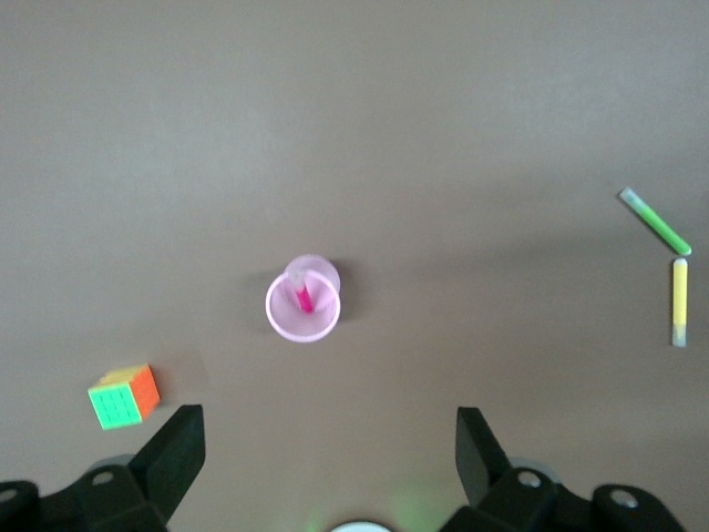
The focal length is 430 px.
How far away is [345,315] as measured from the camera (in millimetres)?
625

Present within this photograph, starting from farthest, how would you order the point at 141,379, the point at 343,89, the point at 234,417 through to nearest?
1. the point at 234,417
2. the point at 141,379
3. the point at 343,89

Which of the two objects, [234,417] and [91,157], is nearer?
[91,157]

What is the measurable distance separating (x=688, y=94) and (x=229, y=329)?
0.70 metres

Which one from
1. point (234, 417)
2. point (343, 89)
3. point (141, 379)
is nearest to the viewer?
point (343, 89)

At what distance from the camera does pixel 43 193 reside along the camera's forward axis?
583 millimetres

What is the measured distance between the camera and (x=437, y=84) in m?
0.55

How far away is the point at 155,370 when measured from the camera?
64.6cm

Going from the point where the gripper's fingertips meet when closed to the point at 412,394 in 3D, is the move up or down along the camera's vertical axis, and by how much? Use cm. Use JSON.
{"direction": "down", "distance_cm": 12.6}

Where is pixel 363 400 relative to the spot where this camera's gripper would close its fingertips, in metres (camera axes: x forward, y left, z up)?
(0.493, -0.020, -0.137)

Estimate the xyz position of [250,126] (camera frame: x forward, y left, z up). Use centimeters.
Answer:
(56.4, 14.1, 18.9)

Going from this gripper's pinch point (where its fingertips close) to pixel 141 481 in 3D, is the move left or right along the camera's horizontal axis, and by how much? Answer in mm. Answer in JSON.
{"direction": "left", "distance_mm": 47}

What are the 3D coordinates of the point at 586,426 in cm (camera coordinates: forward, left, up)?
(66.9, -35.9, -24.4)

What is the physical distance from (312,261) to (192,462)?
458 millimetres

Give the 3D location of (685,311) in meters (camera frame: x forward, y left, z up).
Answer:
(0.618, -0.475, -0.060)

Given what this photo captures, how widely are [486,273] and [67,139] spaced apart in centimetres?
60.0

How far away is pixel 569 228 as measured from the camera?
1.954 ft

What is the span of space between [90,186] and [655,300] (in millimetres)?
816

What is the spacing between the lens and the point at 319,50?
0.54m

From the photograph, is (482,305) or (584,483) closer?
(482,305)

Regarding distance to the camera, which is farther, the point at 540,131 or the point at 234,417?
the point at 234,417

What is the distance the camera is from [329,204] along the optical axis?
0.59 meters

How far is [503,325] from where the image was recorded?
629 millimetres

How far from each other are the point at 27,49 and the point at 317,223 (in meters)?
0.42

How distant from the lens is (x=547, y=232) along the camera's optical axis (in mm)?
597

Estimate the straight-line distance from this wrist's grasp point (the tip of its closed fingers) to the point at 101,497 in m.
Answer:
0.08

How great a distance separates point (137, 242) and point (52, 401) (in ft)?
0.98
